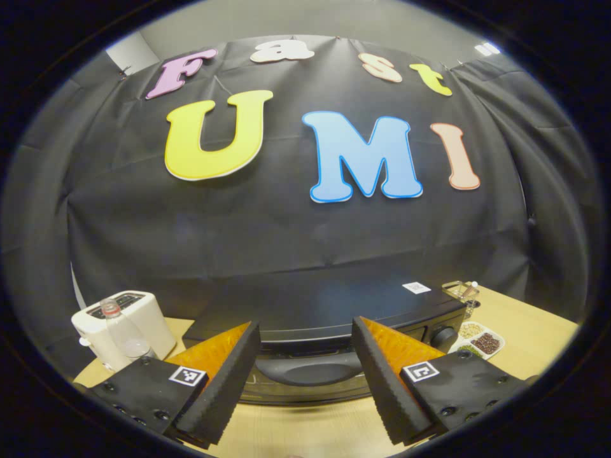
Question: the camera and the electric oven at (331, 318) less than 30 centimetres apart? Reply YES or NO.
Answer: YES

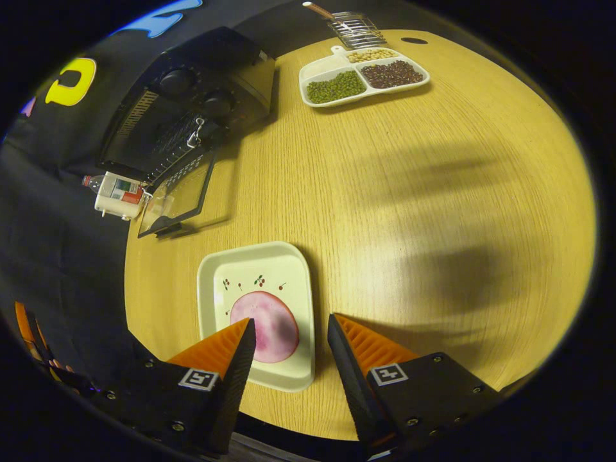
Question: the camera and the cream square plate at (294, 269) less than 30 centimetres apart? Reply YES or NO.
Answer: YES

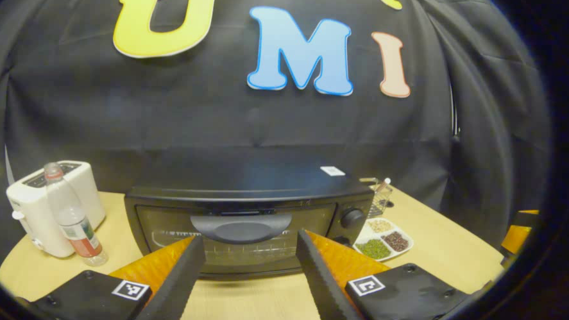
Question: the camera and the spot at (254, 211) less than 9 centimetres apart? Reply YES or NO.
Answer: NO

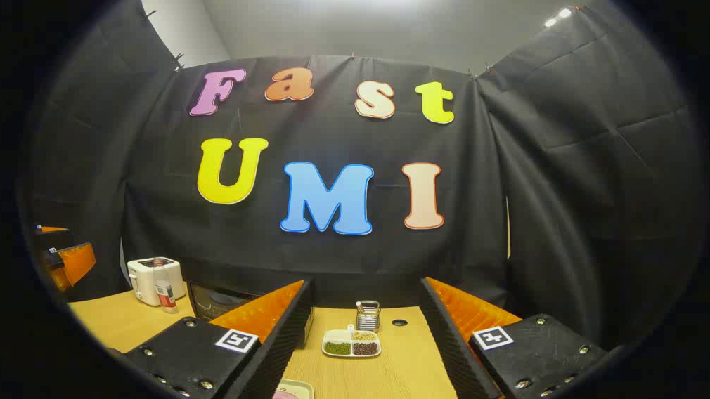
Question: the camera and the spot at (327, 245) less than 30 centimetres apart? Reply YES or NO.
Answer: NO

